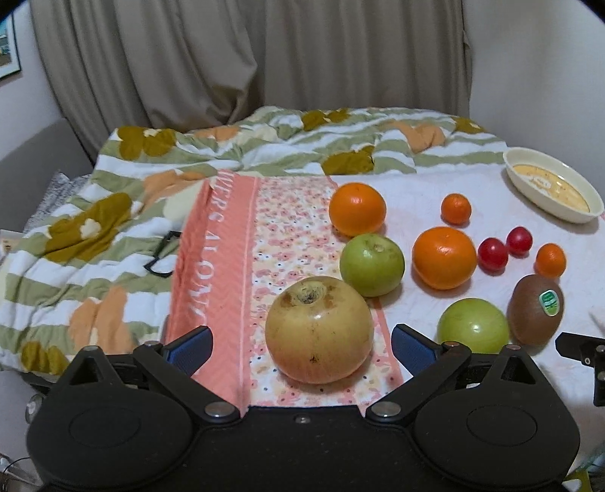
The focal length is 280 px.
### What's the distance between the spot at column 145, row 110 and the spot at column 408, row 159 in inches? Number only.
48

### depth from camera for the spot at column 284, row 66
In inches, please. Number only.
44

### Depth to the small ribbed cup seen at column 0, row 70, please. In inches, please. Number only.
can't see any small ribbed cup

